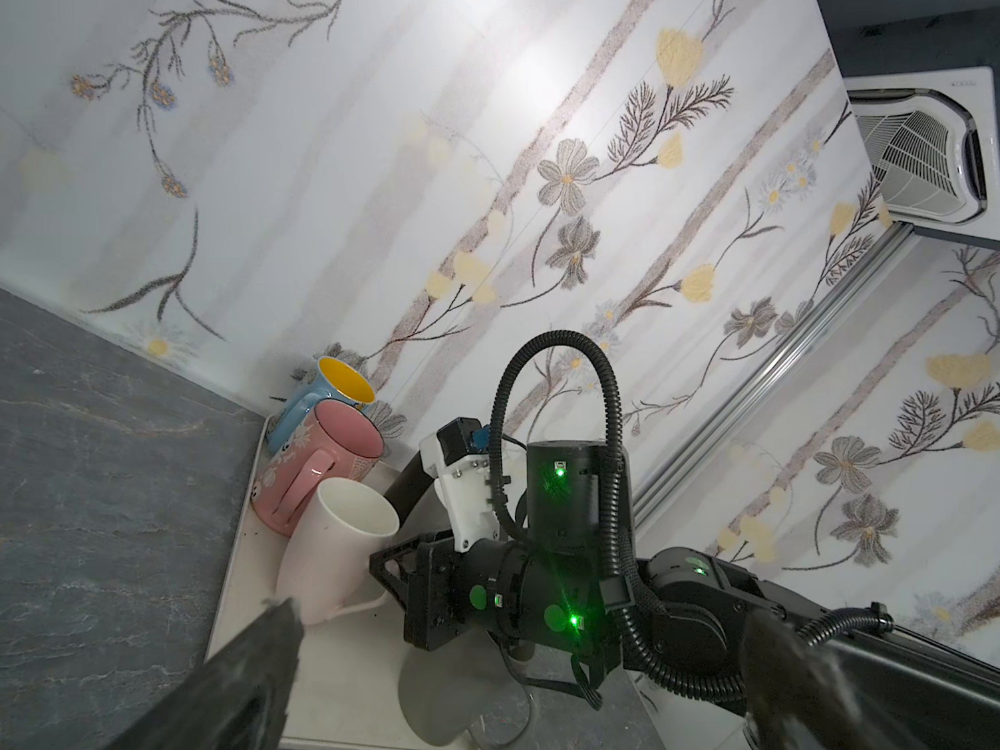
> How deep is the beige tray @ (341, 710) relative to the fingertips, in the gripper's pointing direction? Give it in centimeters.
15.5 centimeters
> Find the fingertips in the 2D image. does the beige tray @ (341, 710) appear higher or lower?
Lower
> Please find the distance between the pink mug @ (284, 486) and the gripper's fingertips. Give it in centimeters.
42.1 centimeters
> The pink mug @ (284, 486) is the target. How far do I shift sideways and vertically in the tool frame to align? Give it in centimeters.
22.8 centimeters left / 20.3 centimeters down
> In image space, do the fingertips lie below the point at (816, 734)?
No
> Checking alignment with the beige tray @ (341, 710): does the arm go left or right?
Left
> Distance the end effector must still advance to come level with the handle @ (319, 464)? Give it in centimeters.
29.0 centimeters
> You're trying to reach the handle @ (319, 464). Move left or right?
Left
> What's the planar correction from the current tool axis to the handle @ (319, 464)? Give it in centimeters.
18.8 centimeters left / 17.8 centimeters down
